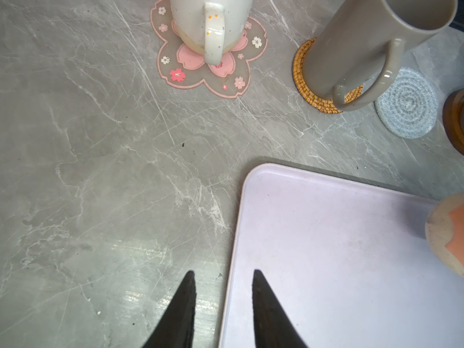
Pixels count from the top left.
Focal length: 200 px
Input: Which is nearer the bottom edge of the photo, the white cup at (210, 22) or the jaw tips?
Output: the jaw tips
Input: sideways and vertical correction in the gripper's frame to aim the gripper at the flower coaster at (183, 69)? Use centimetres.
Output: 4.8 left, 8.4 up
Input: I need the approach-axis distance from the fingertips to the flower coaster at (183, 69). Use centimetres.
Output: 21.6
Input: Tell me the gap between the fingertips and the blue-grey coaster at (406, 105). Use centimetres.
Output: 36.1
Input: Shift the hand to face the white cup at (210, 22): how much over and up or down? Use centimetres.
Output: 0.8 left, 11.8 up
